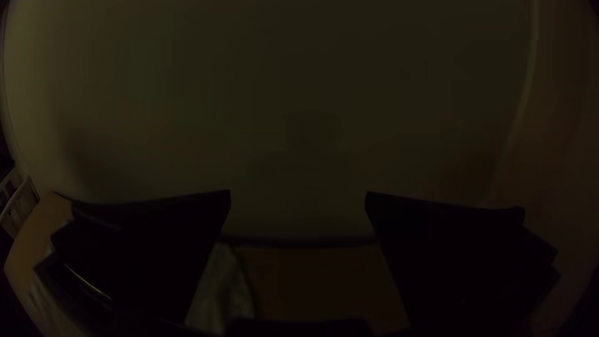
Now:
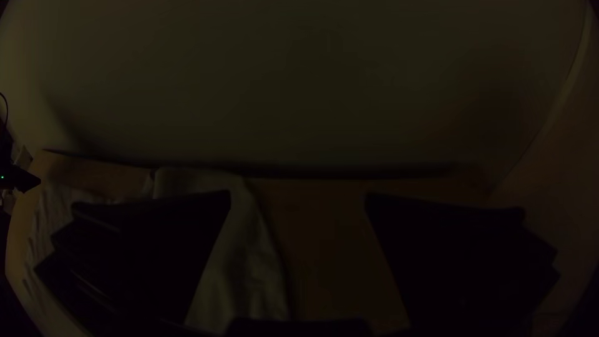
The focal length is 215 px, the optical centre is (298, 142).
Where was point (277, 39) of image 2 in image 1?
[248, 165]
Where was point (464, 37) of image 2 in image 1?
[373, 150]
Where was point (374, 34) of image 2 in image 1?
[305, 160]
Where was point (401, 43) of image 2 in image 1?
[324, 163]
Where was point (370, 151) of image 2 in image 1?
[316, 227]
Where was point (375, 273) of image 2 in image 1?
[315, 304]
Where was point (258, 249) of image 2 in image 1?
[238, 286]
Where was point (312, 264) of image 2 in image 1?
[272, 297]
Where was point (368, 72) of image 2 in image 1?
[304, 181]
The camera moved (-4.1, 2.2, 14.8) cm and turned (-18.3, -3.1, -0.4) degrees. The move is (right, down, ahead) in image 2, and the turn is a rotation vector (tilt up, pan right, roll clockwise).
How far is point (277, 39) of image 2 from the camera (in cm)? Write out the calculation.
Match in image 1: (248, 165)
Lens distortion: too large to triangulate
Depth by eye ≈ 17.6 cm
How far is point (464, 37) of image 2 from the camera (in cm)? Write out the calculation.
Match in image 1: (373, 150)
Lens distortion: too large to triangulate
Depth by eye ≈ 15.3 cm
